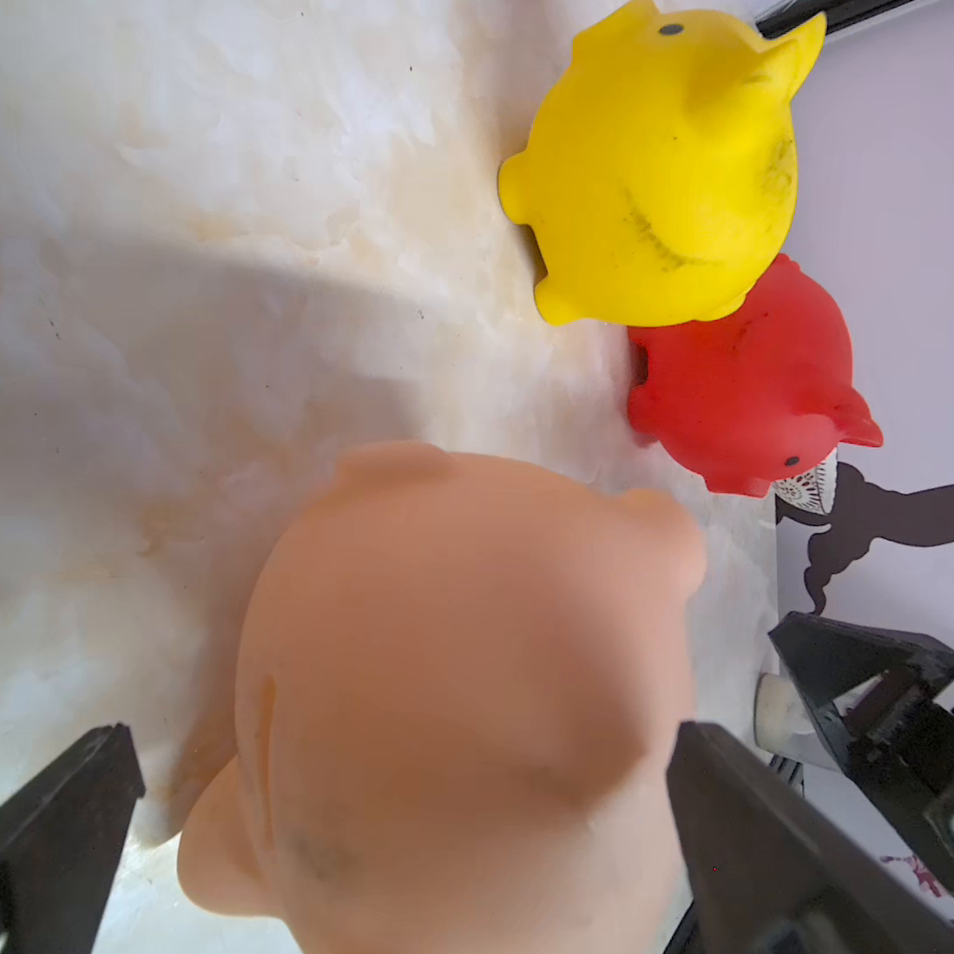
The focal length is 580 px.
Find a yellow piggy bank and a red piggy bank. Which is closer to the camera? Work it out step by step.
Yellow piggy bank: at (649, 184), depth ≈ 20.5 cm
Red piggy bank: at (748, 401), depth ≈ 30.1 cm
Comparison: 20.5 < 30.1
Answer: yellow piggy bank
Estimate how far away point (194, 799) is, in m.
0.15
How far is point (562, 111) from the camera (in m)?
0.22
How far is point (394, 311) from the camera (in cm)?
20.5
